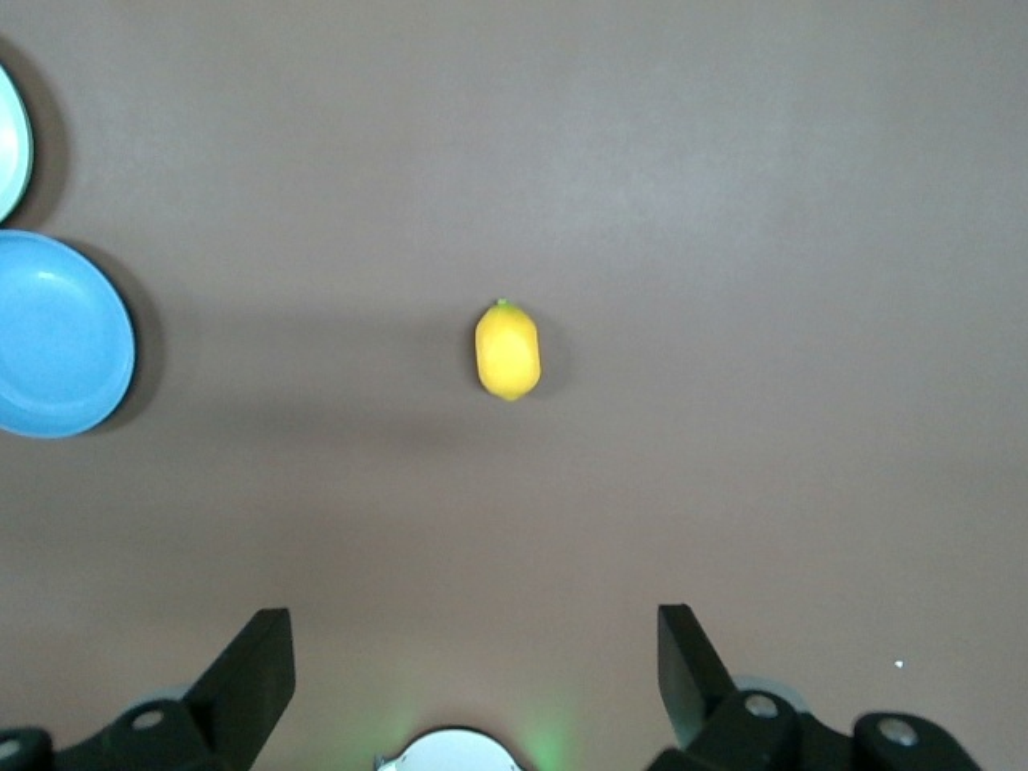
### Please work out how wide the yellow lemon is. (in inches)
2.1 inches

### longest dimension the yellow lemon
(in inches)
3.6 inches

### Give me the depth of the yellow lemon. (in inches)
21.3 inches

